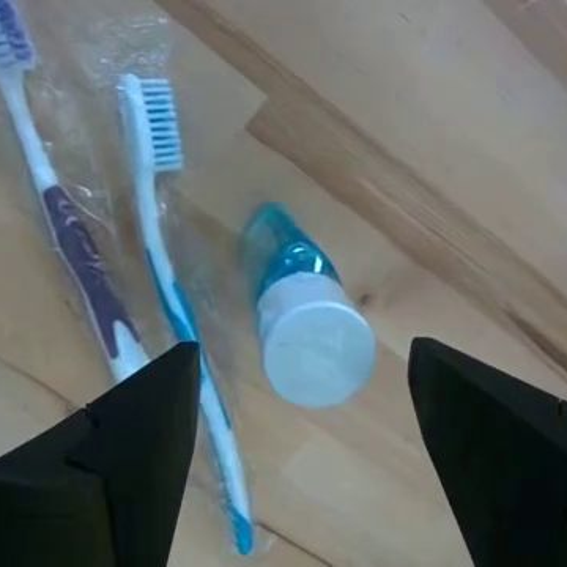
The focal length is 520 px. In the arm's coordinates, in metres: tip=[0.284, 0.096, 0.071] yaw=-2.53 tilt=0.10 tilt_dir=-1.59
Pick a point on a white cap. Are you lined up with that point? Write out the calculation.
White cap: pixel (307, 329)
Going straight down, the gripper lands at: (316, 366)
Gap right in the image ≈ -0.003 m
Gap up in the image ≈ 0.012 m
Image right, in the arm's axes = (cos(yaw), sin(yaw)) = (cos(-2.53), sin(-2.53)) = (-0.819, -0.574)
Image up, in the arm's axes = (-sin(yaw), cos(yaw)) = (0.574, -0.819)
Move = gap right × image right + gap up × image up = -0.003 × (-0.819, -0.574) + 0.012 × (0.574, -0.819) = (0.009, -0.008) m
Goal = tip + move = (0.284, 0.096) + (0.009, -0.008) = (0.293, 0.088) m
Distance to move = √(0.009² + (-0.008)²) = 0.012 m
Lined up (within 0.02 m)? 0.012 < 0.02, so yes
